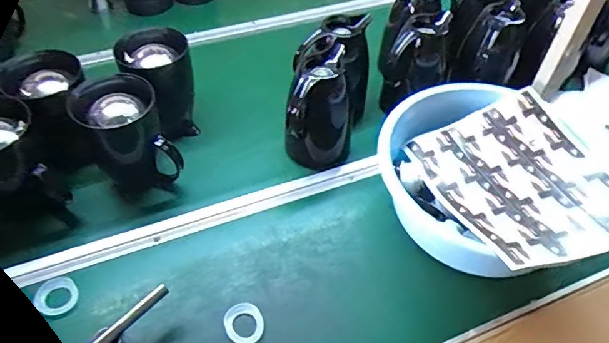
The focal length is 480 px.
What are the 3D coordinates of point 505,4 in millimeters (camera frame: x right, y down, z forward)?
(408, -339, 964)

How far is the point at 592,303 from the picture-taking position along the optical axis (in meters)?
0.734

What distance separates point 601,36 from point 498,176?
52.2cm

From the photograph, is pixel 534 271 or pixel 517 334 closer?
pixel 517 334

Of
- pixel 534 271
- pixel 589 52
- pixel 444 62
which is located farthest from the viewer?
pixel 589 52

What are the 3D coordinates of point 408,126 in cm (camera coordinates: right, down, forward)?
(18.5, -8.0, 84.2)

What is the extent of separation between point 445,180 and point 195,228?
17.03 inches

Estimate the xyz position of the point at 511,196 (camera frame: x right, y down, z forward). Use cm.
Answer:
(32.7, 4.0, 75.1)

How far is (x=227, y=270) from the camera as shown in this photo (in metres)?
0.758

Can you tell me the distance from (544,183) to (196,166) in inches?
23.50

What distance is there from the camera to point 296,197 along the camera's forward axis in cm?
86.5

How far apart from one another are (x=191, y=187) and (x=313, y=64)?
1.022 feet

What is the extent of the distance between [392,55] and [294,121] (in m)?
0.235

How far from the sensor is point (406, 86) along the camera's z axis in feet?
3.198

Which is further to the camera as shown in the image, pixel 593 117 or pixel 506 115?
pixel 593 117

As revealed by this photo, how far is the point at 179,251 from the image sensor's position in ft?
2.598

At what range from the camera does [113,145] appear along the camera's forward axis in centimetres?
83.9

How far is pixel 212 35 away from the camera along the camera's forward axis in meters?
1.179

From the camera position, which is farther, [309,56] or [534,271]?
[309,56]

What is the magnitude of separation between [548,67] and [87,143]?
851mm

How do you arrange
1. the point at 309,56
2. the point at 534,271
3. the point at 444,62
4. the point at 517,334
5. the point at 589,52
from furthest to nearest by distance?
the point at 589,52, the point at 444,62, the point at 309,56, the point at 534,271, the point at 517,334

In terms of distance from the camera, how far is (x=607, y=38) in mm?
1061

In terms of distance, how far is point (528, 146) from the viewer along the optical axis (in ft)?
2.670
